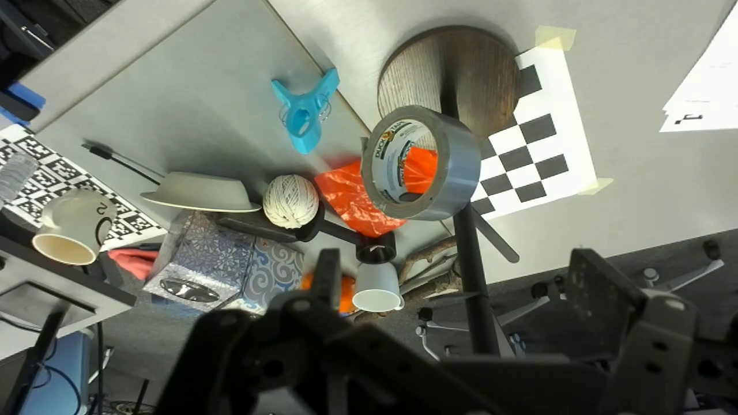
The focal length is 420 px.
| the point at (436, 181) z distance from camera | 358 millimetres |
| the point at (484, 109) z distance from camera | 532 millimetres |
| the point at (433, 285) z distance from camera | 846 millimetres |
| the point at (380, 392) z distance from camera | 81 millimetres |
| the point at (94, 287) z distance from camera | 943 millimetres |
